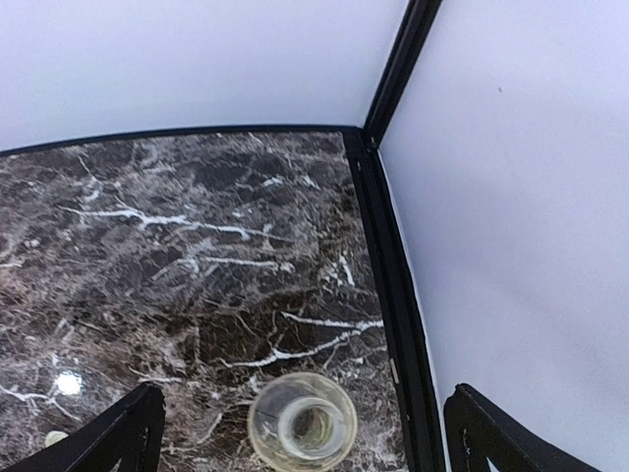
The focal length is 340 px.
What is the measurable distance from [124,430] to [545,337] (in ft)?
0.965

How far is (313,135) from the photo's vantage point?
0.499 m

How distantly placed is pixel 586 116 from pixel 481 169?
0.137m

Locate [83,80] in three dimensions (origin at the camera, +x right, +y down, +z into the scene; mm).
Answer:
(-315, -222, 370)

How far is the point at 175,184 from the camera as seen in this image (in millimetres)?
426

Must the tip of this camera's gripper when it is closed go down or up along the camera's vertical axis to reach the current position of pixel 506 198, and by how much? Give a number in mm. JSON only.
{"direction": "up", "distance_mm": 88}

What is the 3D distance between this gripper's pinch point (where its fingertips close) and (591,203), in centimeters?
23.7

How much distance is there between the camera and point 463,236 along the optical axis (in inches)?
13.55

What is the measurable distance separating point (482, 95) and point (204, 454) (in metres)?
0.465

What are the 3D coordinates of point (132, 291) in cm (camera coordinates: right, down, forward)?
(-20.0, 6.3, 35.2)

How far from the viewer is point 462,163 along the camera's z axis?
13.38 inches

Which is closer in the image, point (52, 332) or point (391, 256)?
point (52, 332)

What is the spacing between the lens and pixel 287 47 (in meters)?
0.399

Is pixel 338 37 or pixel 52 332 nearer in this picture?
pixel 52 332

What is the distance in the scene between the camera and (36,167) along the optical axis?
407mm

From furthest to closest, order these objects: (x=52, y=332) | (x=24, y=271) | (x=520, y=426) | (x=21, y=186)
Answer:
(x=21, y=186)
(x=24, y=271)
(x=52, y=332)
(x=520, y=426)

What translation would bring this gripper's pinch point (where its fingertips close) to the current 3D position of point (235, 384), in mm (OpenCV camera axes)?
(-73, 103, 231)

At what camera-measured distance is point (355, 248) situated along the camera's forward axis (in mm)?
420

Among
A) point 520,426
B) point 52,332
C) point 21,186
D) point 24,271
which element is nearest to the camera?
point 520,426

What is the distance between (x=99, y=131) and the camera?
46.1cm

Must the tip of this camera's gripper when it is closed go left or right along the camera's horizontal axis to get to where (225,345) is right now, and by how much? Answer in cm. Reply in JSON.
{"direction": "left", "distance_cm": 8.6}

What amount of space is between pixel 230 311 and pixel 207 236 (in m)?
0.098

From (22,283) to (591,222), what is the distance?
0.597m

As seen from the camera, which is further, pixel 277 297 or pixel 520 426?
pixel 277 297

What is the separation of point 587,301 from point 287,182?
374mm

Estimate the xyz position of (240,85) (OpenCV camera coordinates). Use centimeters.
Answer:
(-9.2, -21.6, 44.1)

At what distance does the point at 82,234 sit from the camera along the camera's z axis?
14.70 inches
